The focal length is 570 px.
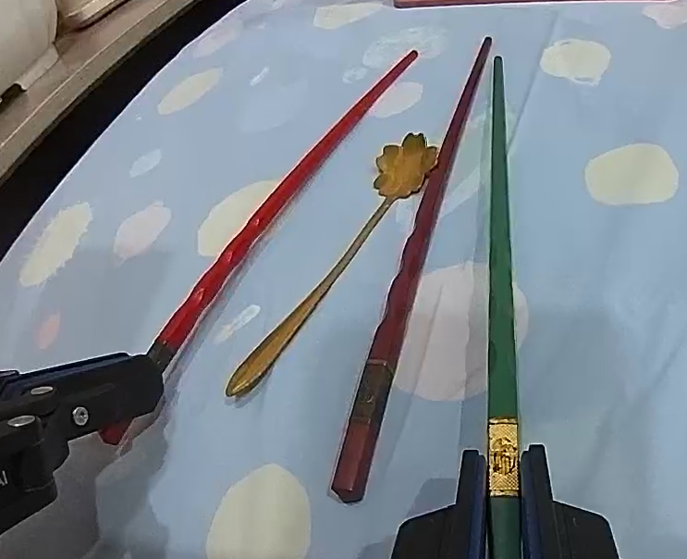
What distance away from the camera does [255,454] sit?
16.3 centimetres

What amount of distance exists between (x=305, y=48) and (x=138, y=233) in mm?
161

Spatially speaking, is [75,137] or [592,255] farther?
[75,137]

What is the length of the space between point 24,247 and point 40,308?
87mm

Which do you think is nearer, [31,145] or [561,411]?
[561,411]

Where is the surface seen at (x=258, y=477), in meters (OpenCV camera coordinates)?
(-0.027, 0.055, 0.158)

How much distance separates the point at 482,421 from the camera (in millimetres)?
142

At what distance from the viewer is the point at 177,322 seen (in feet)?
0.660

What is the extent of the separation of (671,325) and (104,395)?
0.162 m

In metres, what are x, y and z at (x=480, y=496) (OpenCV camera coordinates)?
(0.024, 0.041, 0.100)

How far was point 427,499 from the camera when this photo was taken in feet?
0.439

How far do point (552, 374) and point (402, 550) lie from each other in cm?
7.6

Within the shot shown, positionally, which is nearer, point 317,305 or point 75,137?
point 317,305

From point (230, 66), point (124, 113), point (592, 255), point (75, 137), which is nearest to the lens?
point (592, 255)

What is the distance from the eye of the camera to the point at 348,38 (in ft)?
1.110

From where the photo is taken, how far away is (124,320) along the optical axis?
23.3 cm

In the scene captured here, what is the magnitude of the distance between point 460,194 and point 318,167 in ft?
0.239

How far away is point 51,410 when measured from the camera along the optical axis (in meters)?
0.121

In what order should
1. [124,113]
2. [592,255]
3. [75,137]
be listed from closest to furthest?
[592,255] → [124,113] → [75,137]

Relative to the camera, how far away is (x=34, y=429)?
96 millimetres

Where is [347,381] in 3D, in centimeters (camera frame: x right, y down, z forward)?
(0.1, 3.0, 16.7)

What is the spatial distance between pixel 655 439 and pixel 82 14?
2.392ft

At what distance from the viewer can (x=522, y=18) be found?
28.7 cm
